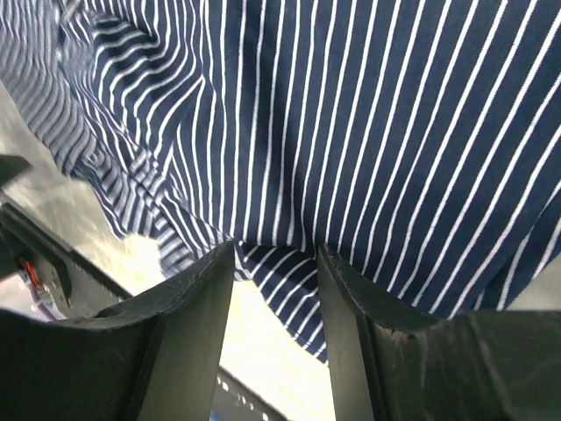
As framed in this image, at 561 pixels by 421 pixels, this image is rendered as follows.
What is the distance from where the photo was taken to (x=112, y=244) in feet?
0.885

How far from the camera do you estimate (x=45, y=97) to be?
22.1 centimetres

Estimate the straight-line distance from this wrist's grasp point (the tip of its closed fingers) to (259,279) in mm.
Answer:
17

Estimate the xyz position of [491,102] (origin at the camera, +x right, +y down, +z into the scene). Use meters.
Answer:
(0.055, -0.029, 0.092)

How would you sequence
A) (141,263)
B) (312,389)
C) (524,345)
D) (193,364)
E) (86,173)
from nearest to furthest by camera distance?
1. (524,345)
2. (193,364)
3. (312,389)
4. (86,173)
5. (141,263)

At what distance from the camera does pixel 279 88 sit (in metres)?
0.125

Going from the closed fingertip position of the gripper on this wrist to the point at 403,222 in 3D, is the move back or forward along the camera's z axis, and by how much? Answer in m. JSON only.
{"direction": "back", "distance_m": 0.028}

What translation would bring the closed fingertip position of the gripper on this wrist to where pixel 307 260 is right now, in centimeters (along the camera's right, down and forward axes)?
(1.4, 0.4, 0.2)

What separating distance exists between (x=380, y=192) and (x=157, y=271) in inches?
7.30

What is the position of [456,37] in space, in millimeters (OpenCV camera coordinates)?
(45, -46, 91)

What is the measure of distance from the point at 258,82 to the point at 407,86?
0.174 ft

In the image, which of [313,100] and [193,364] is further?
[313,100]

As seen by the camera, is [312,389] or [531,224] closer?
[531,224]

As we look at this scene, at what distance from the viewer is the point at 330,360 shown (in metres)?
0.113

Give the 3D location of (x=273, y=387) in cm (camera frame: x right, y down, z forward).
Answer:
(-1.0, 11.9, 22.9)

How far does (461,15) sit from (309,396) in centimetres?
20.7

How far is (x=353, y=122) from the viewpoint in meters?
0.116

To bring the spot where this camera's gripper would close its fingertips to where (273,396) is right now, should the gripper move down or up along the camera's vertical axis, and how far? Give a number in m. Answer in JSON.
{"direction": "down", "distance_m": 0.110}

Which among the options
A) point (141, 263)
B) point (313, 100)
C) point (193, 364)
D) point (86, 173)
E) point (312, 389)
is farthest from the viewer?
point (141, 263)

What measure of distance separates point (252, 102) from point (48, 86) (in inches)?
6.47

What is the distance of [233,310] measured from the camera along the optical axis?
0.213 meters

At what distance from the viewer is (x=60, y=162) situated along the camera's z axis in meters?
0.237

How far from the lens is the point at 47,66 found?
0.671 ft

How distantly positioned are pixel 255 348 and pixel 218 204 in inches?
4.30

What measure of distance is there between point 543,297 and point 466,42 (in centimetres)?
8.2

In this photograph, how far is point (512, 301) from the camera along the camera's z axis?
0.371 ft
